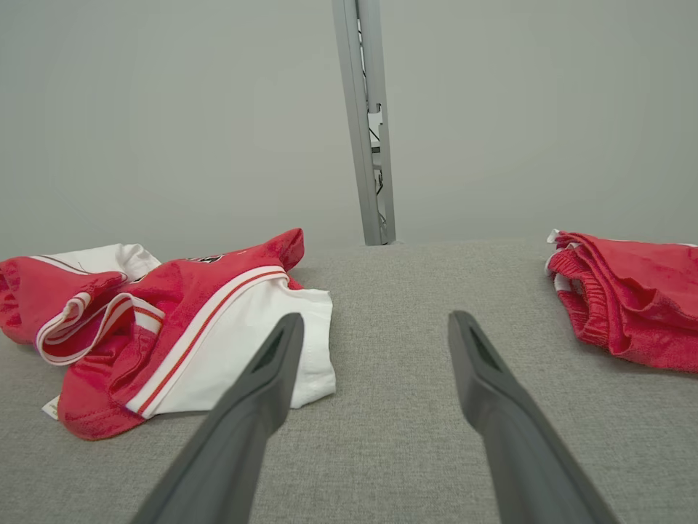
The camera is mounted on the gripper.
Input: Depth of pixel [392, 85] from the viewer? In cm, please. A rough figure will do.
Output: 63 cm
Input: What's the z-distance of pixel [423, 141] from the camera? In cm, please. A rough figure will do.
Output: 67 cm
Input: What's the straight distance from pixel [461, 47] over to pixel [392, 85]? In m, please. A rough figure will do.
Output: 0.12 m
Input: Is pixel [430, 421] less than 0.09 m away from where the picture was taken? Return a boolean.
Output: false
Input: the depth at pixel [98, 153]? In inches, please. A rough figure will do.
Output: 30 in
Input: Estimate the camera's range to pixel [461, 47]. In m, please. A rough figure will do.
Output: 0.59 m
